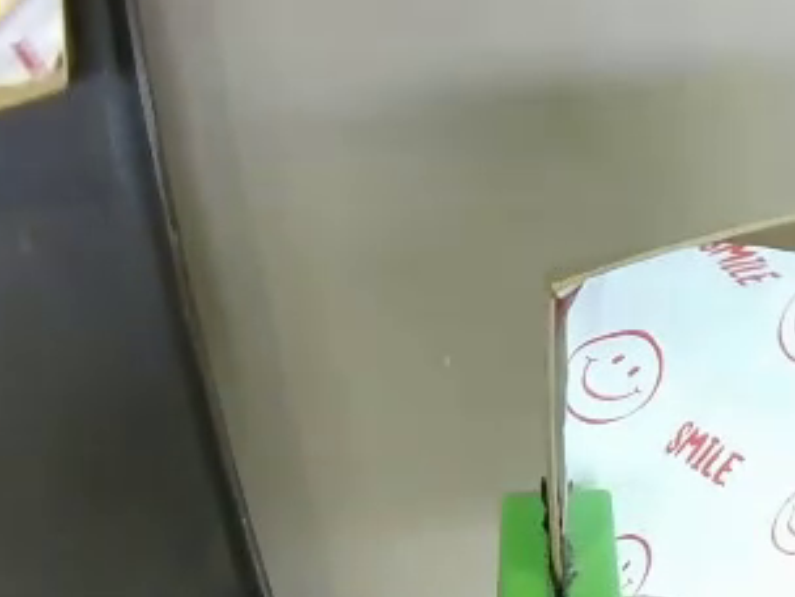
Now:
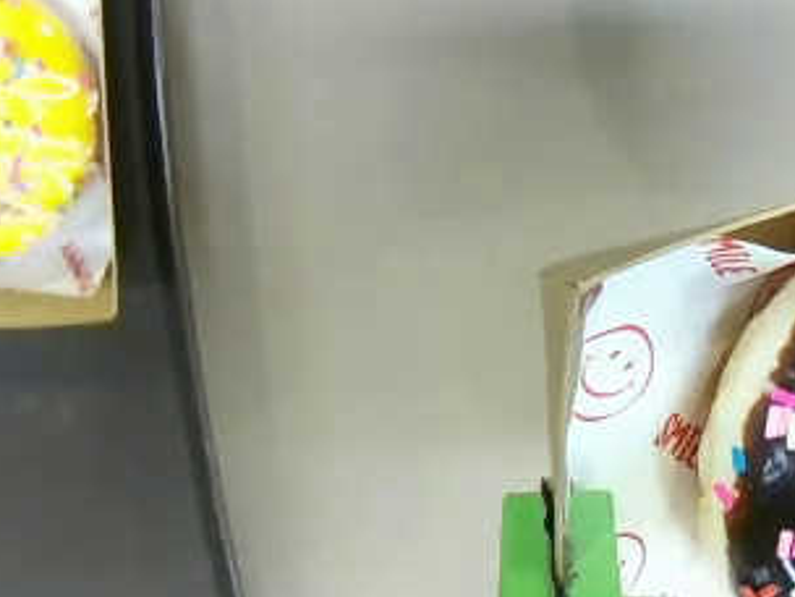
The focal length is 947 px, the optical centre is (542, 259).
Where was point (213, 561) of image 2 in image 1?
[192, 406]
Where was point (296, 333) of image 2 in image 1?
[268, 116]
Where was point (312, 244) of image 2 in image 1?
[280, 14]
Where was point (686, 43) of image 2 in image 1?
out of view
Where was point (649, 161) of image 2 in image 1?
out of view
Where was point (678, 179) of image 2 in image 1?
out of view
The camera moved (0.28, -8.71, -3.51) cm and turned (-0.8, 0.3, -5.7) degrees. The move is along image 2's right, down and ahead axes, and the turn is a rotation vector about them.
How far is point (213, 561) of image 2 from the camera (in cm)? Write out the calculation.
Same point in image 1: (192, 406)
Lens distortion: too large to triangulate
Depth by eye ≈ 35.6 cm
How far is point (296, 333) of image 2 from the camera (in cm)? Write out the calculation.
Same point in image 1: (268, 116)
Lens distortion: too large to triangulate
Depth by eye ≈ 33.7 cm
